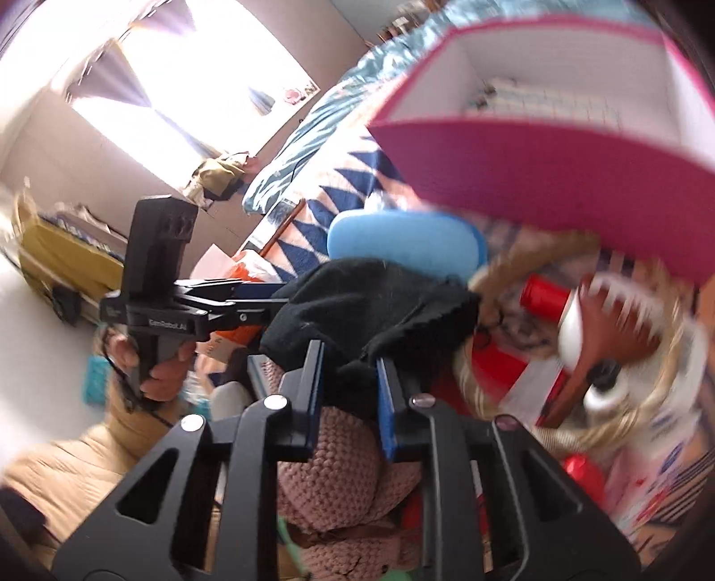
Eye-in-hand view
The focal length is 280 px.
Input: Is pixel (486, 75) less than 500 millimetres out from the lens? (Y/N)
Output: Y
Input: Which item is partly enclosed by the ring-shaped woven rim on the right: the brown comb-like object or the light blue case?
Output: the brown comb-like object
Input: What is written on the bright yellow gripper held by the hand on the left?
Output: The gripper is black, not yellow; it reads GenRobot.AI
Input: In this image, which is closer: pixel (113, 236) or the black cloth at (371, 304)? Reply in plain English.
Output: Looks like the black cloth at (371, 304).
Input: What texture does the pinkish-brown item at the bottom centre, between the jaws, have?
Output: a knitted or crocheted texture
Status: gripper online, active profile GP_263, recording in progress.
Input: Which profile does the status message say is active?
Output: GP_263
